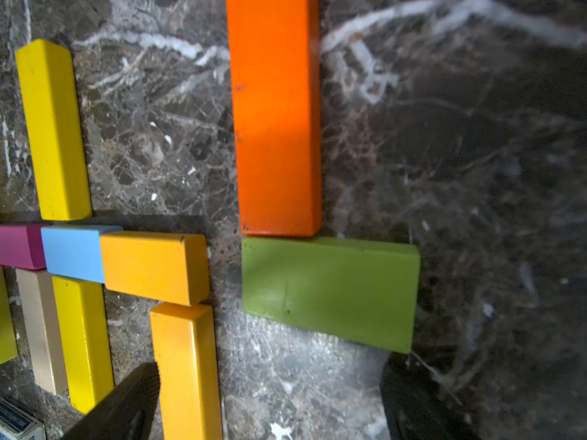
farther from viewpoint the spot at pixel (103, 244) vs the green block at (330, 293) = The spot at pixel (103, 244)
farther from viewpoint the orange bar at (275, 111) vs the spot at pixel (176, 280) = The spot at pixel (176, 280)
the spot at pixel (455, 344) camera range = 92 millimetres
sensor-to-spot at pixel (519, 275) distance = 84 millimetres
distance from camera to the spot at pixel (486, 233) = 85 millimetres
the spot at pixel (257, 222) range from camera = 96 millimetres
